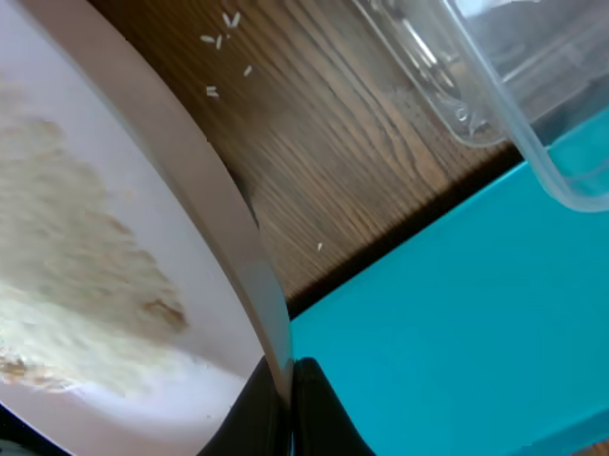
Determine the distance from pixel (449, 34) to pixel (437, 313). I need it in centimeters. 18.8 centimeters
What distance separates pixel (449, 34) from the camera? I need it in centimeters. 19.5 centimeters
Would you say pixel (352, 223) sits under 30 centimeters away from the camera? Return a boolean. True
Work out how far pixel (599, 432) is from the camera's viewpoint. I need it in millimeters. 382 millimeters
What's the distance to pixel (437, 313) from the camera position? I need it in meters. 0.301 meters
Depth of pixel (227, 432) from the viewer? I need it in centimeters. 6.0 centimeters
